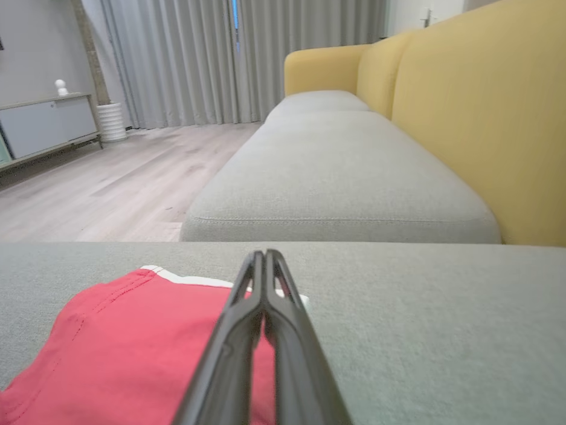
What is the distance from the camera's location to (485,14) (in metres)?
0.70

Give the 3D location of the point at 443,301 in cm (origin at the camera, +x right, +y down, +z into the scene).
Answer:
(13.4, 7.6, 25.5)

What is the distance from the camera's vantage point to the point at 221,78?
336.5 centimetres

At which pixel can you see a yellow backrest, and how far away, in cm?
(539, 115), 46.7 cm

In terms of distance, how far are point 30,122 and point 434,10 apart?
262.1 cm

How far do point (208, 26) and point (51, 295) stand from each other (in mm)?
3578

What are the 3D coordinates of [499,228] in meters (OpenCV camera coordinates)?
(0.367, 0.028, 0.529)

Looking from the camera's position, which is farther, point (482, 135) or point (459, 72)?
point (459, 72)

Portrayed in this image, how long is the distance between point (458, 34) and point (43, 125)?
2.51 m

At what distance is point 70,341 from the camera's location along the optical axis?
15.1 centimetres

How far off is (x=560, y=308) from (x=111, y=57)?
413.9cm

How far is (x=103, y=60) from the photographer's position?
3139 mm

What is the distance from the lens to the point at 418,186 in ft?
1.81

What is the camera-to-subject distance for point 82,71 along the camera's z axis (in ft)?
9.25

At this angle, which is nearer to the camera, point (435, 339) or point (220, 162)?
point (435, 339)

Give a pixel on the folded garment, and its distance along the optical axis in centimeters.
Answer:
(127, 345), 14.3 centimeters

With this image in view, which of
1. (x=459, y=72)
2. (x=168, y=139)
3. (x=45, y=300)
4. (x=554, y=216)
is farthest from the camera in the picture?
(x=168, y=139)

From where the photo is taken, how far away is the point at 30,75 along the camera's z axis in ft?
7.50

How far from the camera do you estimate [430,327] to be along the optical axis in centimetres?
22.6
